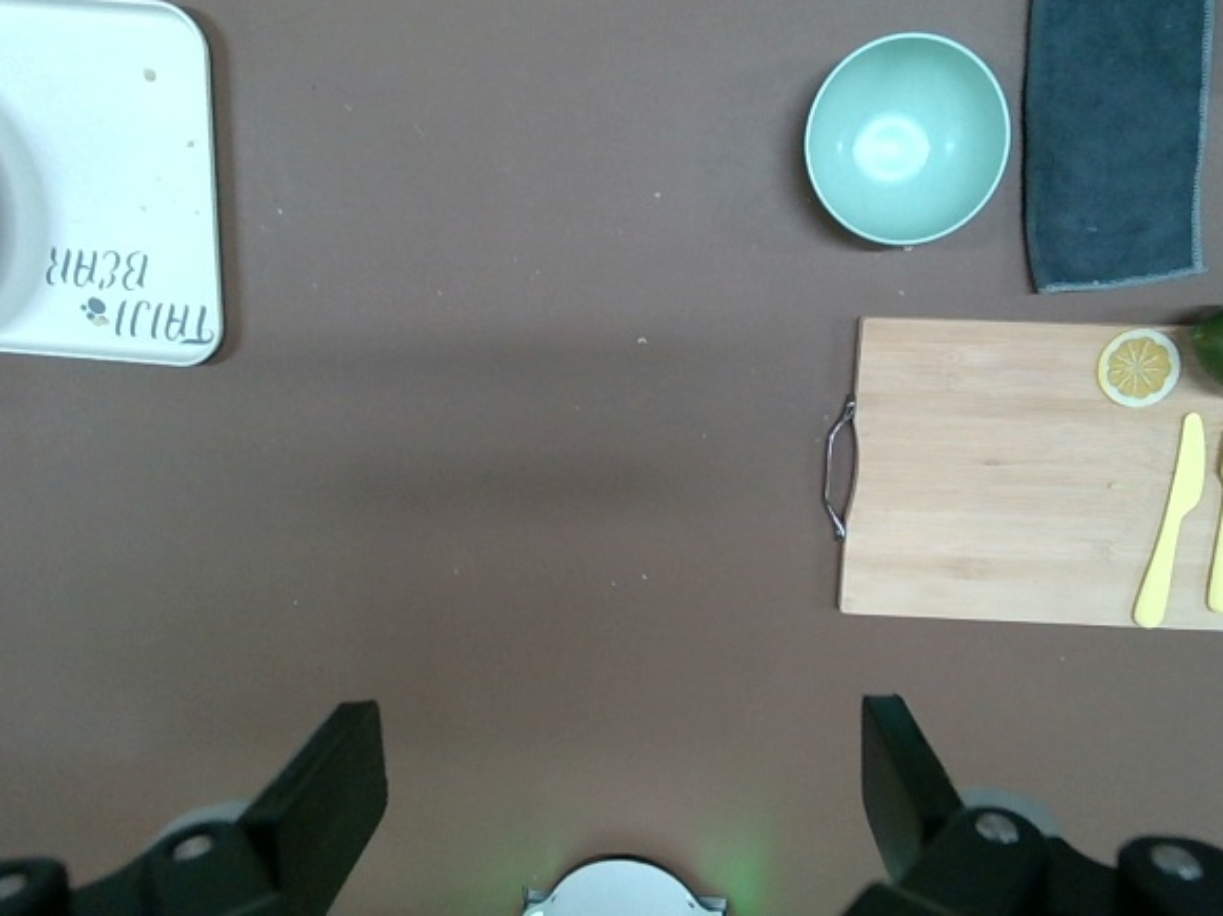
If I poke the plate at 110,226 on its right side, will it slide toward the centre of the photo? no
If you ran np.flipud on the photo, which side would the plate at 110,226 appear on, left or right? left
